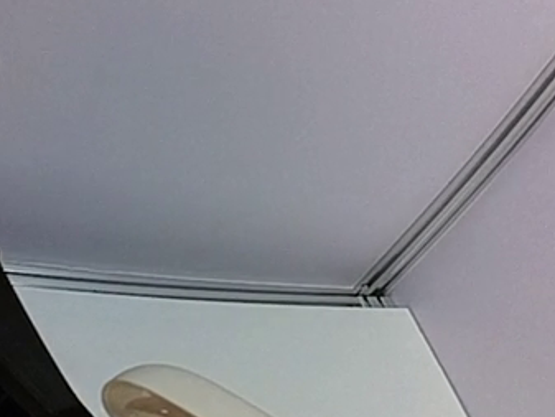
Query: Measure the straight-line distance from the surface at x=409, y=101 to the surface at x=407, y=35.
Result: Around 88 millimeters.
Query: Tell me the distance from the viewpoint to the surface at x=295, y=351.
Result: Around 612 millimeters.
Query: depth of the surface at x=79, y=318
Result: Around 488 millimeters.
